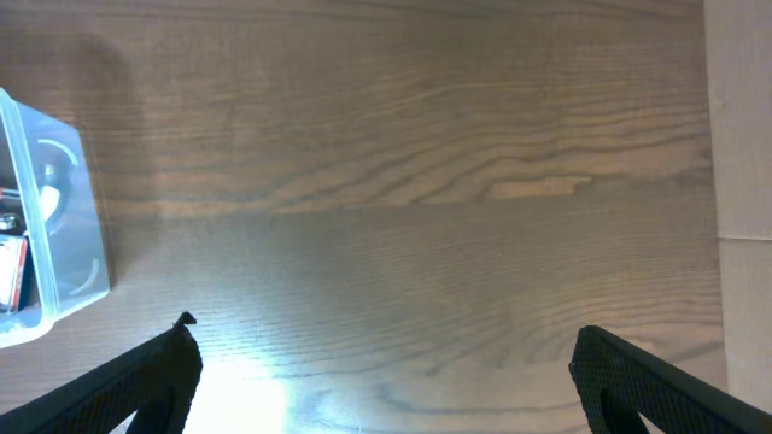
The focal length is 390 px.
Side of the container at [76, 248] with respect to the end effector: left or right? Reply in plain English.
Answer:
Relative to the end effector, the container falls on the left.
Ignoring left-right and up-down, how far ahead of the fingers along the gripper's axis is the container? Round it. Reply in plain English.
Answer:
To be level with the container, the gripper must still advance 21 centimetres.
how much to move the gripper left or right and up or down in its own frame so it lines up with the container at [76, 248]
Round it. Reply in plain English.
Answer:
The in-plane displacement from the gripper axis to the container at [76, 248] amounts to 26 centimetres left and 9 centimetres down.
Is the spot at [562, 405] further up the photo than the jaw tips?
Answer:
No.
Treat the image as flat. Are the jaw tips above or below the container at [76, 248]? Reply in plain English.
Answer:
The jaw tips appear below the container at [76, 248] in the image.
